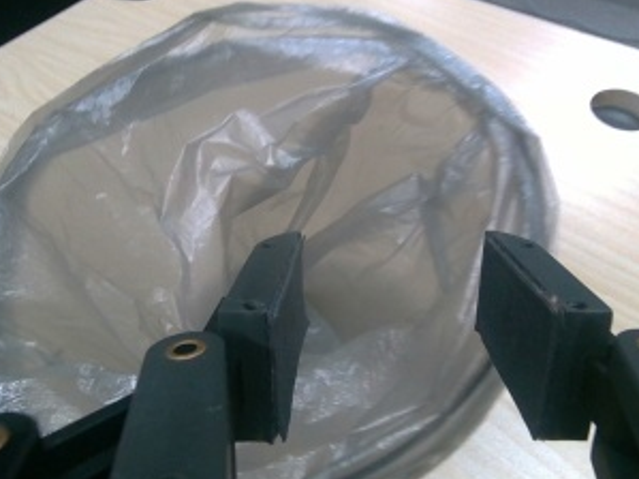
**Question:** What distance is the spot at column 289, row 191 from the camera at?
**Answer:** 177 millimeters

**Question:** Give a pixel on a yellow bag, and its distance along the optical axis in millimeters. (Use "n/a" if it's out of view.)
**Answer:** n/a

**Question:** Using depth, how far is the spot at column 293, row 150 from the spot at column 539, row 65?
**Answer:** 324 millimeters

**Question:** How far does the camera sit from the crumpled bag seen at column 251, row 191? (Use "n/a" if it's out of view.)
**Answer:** 178 millimeters

